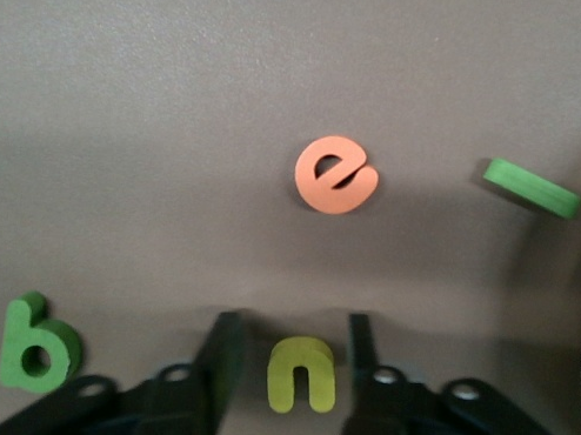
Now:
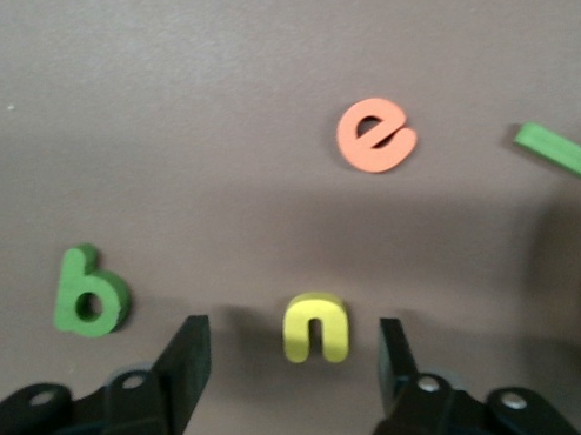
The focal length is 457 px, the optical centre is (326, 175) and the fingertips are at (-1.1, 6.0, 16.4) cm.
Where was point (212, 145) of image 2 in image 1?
[166, 185]
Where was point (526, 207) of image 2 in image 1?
[497, 244]
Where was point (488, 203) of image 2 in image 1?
[458, 240]
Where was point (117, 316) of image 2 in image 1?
[66, 370]
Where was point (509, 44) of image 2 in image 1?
[477, 74]
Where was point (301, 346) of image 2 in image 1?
[285, 395]
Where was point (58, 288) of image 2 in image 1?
[2, 343]
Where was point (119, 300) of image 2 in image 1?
[68, 353]
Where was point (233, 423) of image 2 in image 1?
out of view
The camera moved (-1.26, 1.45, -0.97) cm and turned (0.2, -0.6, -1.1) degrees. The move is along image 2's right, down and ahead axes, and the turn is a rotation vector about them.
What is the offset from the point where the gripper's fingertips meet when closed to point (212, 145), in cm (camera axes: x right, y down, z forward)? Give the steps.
Same point in image 1: (166, 185)
Lens distortion: small
Corrected for the turn = (166, 185) rotated by (-0.2, 0.6, 1.1) degrees = (171, 184)
Shift in x = 171 - 212 = -41 px
Pixels from centre = 171 - 326 = -155 px
Depth = (focal length * move right - pixels from centre * move ahead) / shift = (457 * (-1.26) - (-155) * (-0.97)) / (-41) = (-575.82 - 150.35) / (-41) = -726.17 / (-41) = 17.7 cm
Right of the camera = (x - centre x) * depth / focal length = (212 - 326) * 17.7 / 457 = -4.4 cm
Down from the camera = (y - centre y) * depth / focal length = (145 - 175) * 17.7 / 457 = -1.2 cm
Offset = (right, down, depth) - fingertips = (-4.4, -1.2, 17.7) - (-1.1, 6.0, 16.4) = (-3.3, -7.2, 1.3) cm
Would closing now pinch that exact spot? no
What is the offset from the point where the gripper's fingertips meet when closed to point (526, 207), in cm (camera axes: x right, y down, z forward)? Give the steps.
Same point in image 1: (497, 244)
Lens distortion: small
Corrected for the turn = (497, 244) rotated by (-0.2, 0.6, 1.1) degrees = (501, 249)
Shift in y = 249 - 207 = 42 px
Pixels from centre = 249 - 175 = 74 px
Depth = (focal length * move down - pixels from centre * move ahead) / shift = (457 * 1.45 - 74 * (-0.97)) / 42 = (662.65 - (-71.78)) / 42 = 734.43 / 42 = 17.5 cm
Right of the camera = (x - centre x) * depth / focal length = (526 - 326) * 17.5 / 457 = 7.7 cm
Down from the camera = (y - centre y) * depth / focal length = (207 - 175) * 17.5 / 457 = 1.2 cm
Offset = (right, down, depth) - fingertips = (7.7, 1.2, 17.5) - (-1.1, 6.0, 16.4) = (8.8, -4.8, 1.1) cm
Would closing now pinch that exact spot? no
